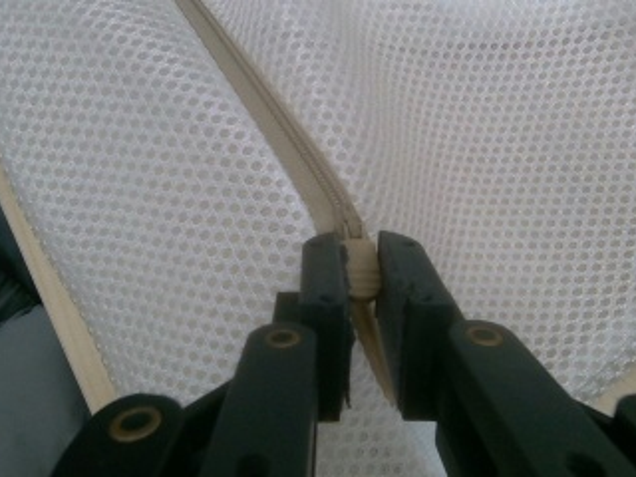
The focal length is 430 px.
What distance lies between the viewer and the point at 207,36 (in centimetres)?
13.5

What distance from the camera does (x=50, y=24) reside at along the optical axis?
12.6 cm

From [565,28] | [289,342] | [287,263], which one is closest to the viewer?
[289,342]

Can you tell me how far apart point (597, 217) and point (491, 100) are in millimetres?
61

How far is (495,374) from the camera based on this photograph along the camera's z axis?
0.061m

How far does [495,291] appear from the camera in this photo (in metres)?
0.154

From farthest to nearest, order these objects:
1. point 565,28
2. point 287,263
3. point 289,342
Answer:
point 565,28
point 287,263
point 289,342

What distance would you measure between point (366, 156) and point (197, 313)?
0.077m

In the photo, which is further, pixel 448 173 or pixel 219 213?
pixel 448 173

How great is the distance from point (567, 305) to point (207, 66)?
0.461 ft

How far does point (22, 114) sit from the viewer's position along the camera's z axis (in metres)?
0.129

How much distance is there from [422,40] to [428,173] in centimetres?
6.1

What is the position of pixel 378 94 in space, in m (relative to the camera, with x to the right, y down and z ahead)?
(0.024, -0.057, 0.170)

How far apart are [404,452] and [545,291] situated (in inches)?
3.55

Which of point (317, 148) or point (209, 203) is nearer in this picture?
point (209, 203)

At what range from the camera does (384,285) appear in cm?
9.0

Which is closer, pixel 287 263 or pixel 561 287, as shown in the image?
pixel 287 263

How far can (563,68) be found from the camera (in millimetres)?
174

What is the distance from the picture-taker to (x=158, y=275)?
110 millimetres

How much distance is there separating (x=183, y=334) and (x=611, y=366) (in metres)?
0.131

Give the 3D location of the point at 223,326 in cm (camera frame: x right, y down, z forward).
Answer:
(-2.2, 2.1, 10.0)

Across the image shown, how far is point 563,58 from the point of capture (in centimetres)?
17.4

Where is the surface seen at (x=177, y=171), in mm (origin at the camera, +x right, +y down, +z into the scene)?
(-36, -17, 112)
